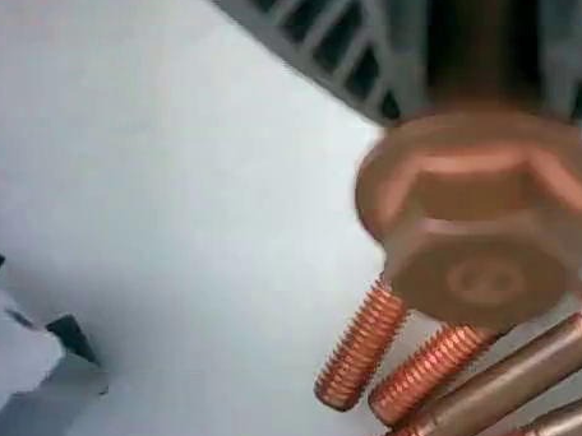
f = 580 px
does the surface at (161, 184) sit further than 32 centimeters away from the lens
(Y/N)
N.

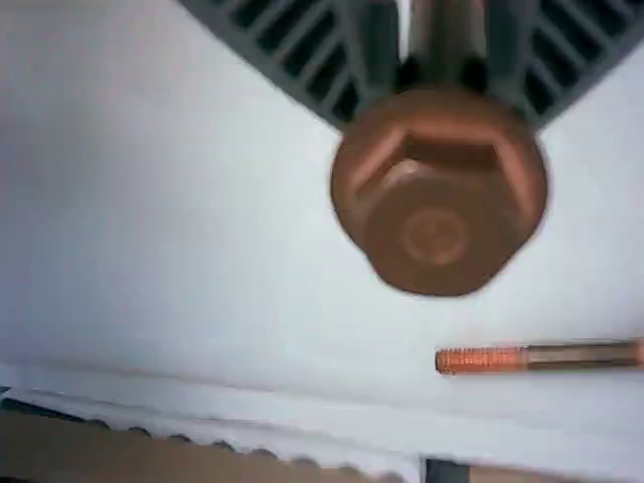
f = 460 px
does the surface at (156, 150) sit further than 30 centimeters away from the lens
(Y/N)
N.

